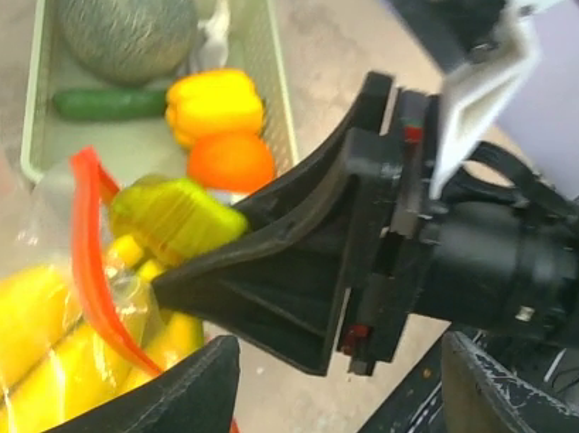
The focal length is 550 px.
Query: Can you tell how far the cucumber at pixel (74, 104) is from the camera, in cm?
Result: about 47.6 cm
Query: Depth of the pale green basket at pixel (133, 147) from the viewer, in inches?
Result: about 20.1 in
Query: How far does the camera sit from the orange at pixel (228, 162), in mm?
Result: about 470 mm
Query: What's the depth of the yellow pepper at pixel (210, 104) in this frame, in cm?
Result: about 49.7 cm
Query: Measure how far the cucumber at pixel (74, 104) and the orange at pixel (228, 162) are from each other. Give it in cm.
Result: about 14.7 cm
